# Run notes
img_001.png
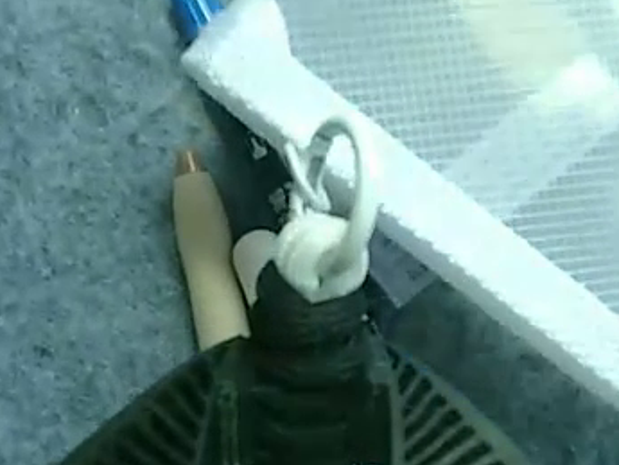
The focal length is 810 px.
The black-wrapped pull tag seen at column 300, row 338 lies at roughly 111mm from the camera.
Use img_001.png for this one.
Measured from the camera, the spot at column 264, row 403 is 113mm away.
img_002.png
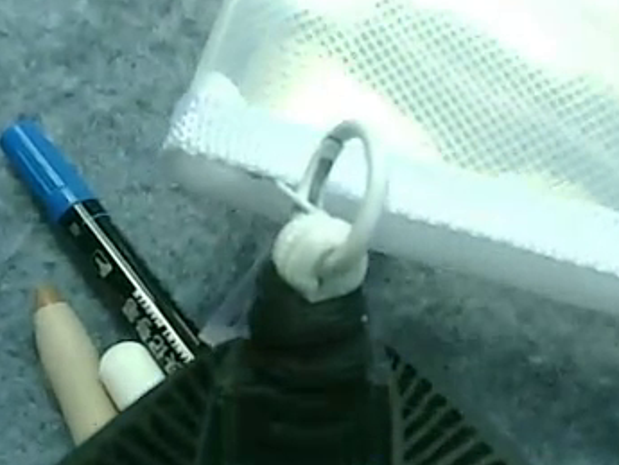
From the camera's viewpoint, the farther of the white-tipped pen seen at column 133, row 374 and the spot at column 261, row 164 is the white-tipped pen seen at column 133, row 374.
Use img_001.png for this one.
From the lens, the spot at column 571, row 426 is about 163mm away.
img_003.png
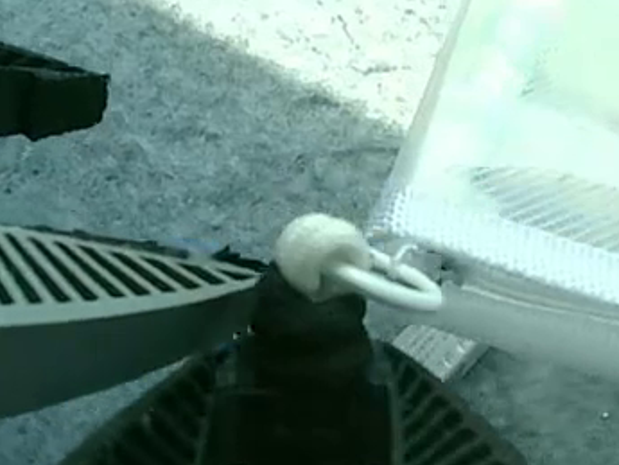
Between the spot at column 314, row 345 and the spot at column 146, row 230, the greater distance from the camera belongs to the spot at column 146, row 230.
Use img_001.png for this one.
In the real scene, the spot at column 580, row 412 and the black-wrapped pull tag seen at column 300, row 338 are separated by 80mm, point to point.
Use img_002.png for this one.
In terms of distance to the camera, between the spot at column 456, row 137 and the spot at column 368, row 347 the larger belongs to the spot at column 456, row 137.
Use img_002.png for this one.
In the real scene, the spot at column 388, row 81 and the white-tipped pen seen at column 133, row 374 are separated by 81mm, point to point.
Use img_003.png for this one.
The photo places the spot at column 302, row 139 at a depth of 245mm.
